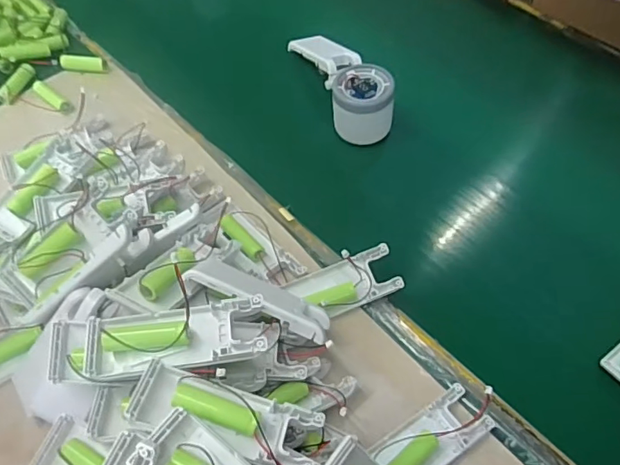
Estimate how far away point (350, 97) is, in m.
0.50
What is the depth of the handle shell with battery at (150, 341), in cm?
30.9
